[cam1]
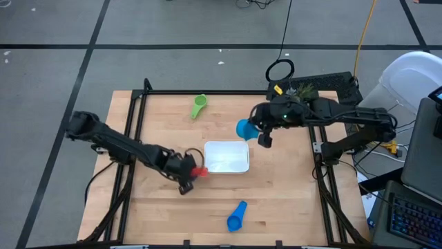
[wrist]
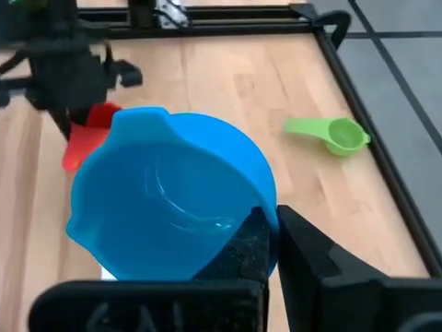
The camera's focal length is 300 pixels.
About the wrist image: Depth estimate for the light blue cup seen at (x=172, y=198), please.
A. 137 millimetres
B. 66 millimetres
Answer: A.
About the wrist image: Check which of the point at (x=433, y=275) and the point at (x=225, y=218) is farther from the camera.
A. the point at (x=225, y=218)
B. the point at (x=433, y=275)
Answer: B.
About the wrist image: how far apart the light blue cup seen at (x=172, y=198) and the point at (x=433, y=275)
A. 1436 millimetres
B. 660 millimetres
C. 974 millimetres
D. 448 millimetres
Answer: D.
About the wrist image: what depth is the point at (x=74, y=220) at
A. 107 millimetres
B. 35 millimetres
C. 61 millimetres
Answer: A.
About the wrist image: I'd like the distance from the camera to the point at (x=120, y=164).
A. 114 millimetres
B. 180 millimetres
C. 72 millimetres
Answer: A.
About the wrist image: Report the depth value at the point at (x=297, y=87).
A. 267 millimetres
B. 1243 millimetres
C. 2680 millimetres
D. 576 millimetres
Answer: D.
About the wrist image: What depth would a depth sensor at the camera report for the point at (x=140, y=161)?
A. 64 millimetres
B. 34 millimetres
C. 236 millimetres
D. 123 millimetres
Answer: D.
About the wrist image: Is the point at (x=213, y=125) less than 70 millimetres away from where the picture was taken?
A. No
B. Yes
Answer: A.
